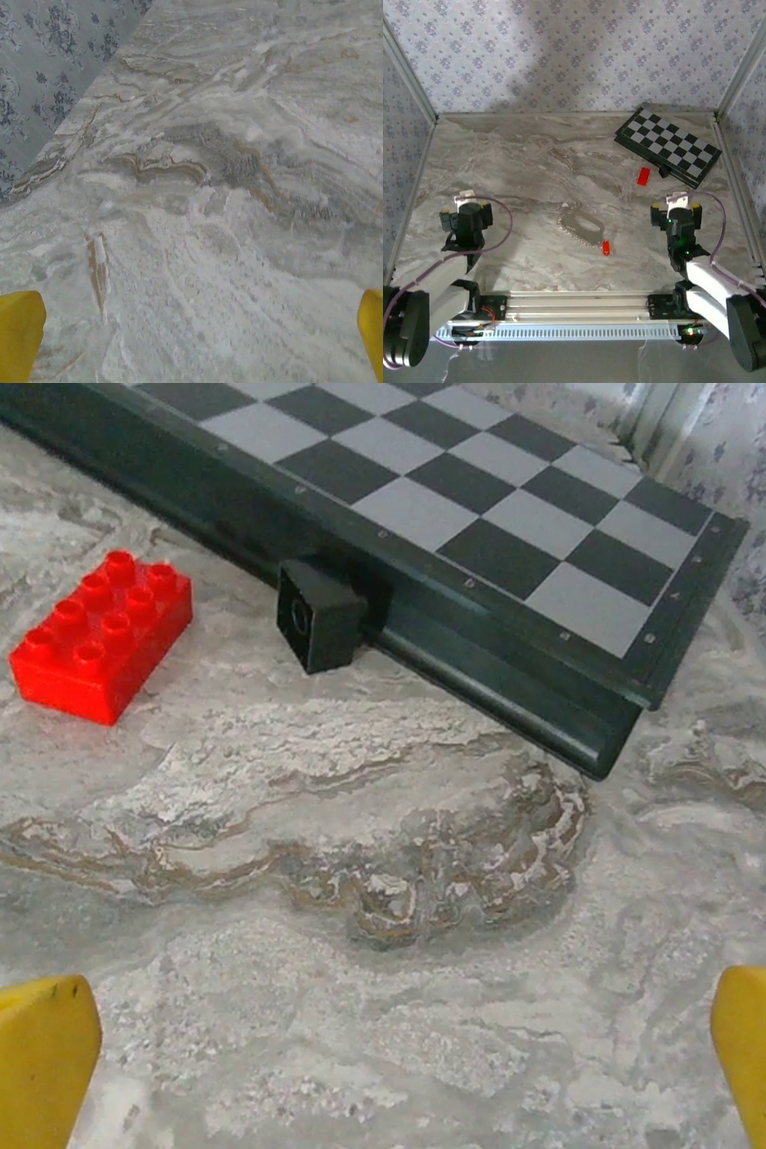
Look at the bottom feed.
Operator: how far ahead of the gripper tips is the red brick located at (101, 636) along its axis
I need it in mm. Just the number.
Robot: 134
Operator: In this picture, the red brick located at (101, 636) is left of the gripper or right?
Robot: left
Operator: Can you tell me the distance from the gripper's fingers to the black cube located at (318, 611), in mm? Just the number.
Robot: 157
